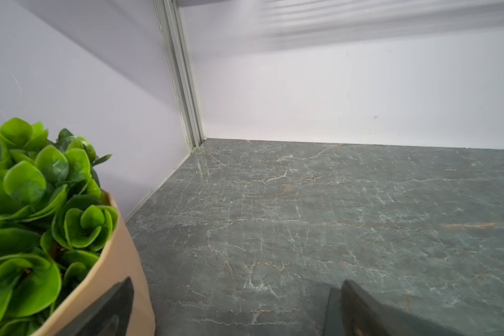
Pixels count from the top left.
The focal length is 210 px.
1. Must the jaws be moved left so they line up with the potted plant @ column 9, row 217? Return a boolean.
True
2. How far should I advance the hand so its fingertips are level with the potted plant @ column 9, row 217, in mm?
19
